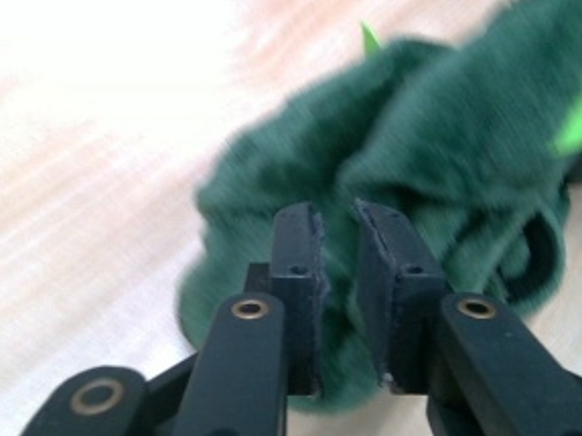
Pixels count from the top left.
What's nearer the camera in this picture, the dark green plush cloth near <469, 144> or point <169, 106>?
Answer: dark green plush cloth near <469, 144>
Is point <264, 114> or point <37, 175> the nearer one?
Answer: point <37, 175>
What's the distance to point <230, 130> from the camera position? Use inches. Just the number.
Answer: 8.6
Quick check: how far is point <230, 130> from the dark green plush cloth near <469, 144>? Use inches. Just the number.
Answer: 5.1
